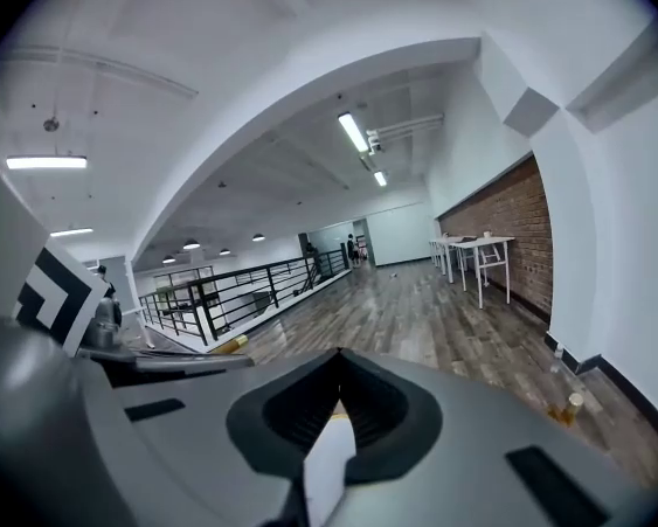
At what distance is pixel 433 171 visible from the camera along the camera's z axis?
374.6 centimetres

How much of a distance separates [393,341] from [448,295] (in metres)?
1.368

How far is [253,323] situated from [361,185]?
4.722 metres

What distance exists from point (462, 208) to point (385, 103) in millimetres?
2346

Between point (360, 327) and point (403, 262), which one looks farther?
point (403, 262)

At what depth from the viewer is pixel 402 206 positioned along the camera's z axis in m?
4.785

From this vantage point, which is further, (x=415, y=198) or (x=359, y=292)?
(x=415, y=198)

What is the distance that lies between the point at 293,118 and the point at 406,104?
1798 millimetres

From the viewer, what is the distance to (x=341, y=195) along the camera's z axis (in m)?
5.320

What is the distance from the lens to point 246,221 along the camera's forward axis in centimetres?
494.7

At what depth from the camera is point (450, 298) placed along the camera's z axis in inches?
83.44

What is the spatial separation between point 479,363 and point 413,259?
4.259 meters

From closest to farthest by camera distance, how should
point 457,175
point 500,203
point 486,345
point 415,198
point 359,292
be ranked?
point 486,345 < point 500,203 < point 457,175 < point 359,292 < point 415,198

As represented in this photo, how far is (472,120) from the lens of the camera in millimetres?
1295

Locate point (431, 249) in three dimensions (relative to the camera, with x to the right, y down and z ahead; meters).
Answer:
(2.893, -0.401, 4.516)

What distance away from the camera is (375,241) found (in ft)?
16.727

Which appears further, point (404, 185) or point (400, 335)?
point (404, 185)

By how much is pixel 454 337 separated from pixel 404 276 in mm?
2857

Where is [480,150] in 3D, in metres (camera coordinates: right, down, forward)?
(1.684, -1.291, 1.383)

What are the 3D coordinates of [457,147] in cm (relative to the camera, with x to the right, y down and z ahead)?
(188.2, -173.9, 197.1)

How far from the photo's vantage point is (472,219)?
8.007ft

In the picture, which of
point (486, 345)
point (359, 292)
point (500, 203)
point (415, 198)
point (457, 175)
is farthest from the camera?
point (415, 198)

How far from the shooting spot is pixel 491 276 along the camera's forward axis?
2.063 meters
